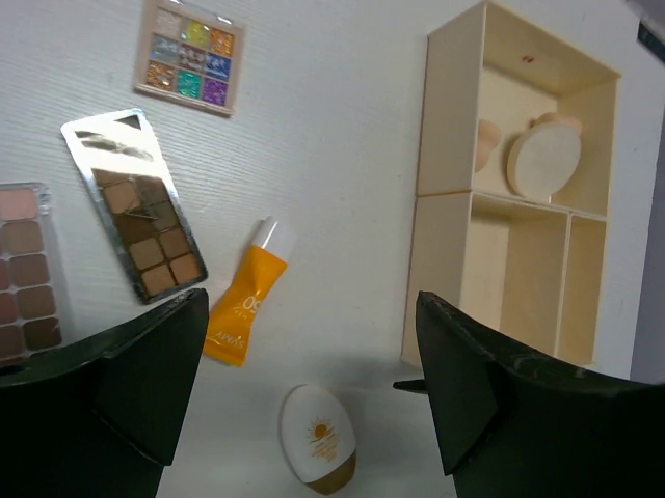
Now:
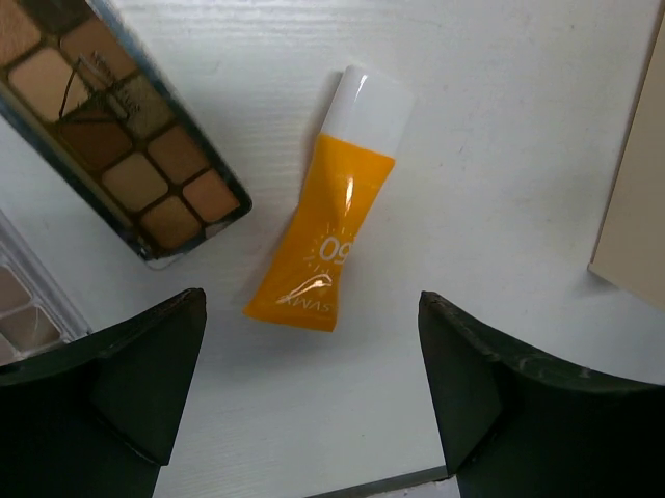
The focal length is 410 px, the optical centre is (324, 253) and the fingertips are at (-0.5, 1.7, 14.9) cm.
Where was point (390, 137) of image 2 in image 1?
[286, 252]
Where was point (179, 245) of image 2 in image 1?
[158, 294]
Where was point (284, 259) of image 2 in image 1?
[221, 310]
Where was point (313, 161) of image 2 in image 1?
[245, 258]
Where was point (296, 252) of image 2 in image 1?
[229, 306]
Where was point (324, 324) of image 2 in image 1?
[237, 359]
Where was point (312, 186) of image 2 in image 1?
[243, 270]
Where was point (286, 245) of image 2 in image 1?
[224, 301]
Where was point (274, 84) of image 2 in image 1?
[230, 219]
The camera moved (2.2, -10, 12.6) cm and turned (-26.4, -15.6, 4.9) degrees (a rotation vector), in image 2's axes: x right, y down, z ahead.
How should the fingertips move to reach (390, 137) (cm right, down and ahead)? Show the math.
In image 1: (286, 252)
Lens distortion: small
Corrected for the turn = (286, 252) rotated by (26.4, 15.6, -4.9) degrees = (394, 44)
Parallax in y = 44 - 137 = -93 px
Pixels from centre = 44 - 253 = -209 px
Depth = (focal length * move down - pixels from centre * move ahead) / parallax = (410 * (-10) - (-209) * 12.6) / (-93) = (-4100 - (-2633.4)) / (-93) = -1466.6 / (-93) = 15.8 cm
Right of the camera = (x - centre x) * depth / focal length = (390 - 324) * 15.8 / 410 = 2.5 cm
Down from the camera = (y - centre y) * depth / focal length = (137 - 253) * 15.8 / 410 = -4.5 cm
From the fingertips = (right, down, depth) - fingertips = (2.5, -4.5, 15.8) - (-0.5, 1.7, 14.9) = (3.0, -6.2, 0.9) cm
Between the fingers? no
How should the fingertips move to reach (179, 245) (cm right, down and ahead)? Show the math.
In image 1: (158, 294)
Lens distortion: small
Corrected for the turn = (158, 294) rotated by (26.4, 15.6, -4.9) degrees = (270, 111)
Parallax in y = 111 - 245 = -134 px
Pixels from centre = 111 - 253 = -142 px
Depth = (focal length * move down - pixels from centre * move ahead) / parallax = (410 * (-10) - (-142) * 12.6) / (-134) = (-4100 - (-1789.2)) / (-134) = -2310.8 / (-134) = 17.2 cm
Right of the camera = (x - centre x) * depth / focal length = (179 - 324) * 17.2 / 410 = -6.1 cm
Down from the camera = (y - centre y) * depth / focal length = (245 - 253) * 17.2 / 410 = -0.3 cm
From the fingertips = (right, down, depth) - fingertips = (-6.1, -0.3, 17.2) - (-0.5, 1.7, 14.9) = (-5.6, -2.0, 2.3) cm
Between the fingers? no
